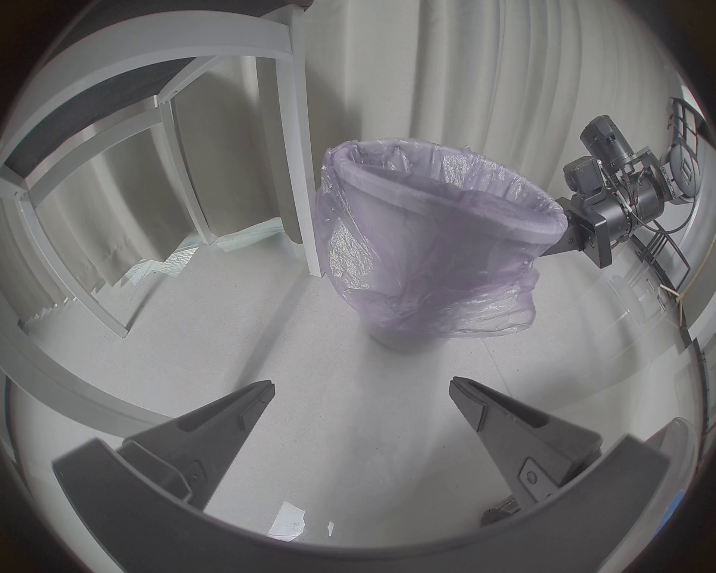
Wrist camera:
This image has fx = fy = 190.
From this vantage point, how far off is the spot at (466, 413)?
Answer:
7.2cm.
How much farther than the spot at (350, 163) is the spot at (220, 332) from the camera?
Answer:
17.5cm.
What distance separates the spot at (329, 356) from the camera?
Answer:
27.9cm.
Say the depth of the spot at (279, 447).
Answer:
19.3cm.
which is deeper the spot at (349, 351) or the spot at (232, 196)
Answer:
The spot at (232, 196).
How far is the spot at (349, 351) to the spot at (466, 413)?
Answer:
22.4cm.
